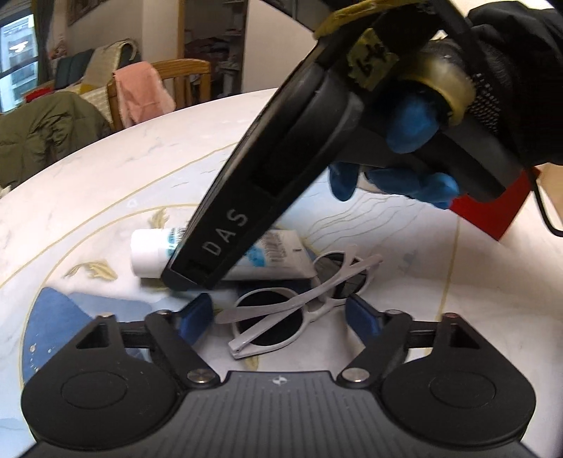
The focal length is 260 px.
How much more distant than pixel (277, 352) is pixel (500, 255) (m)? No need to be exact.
0.09 m.
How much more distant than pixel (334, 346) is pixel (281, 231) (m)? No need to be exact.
0.05 m.
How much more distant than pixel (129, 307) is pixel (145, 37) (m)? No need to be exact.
1.15 m.
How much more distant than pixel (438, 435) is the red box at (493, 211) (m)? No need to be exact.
0.21 m.
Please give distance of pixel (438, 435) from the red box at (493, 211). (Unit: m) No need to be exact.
0.32 m.
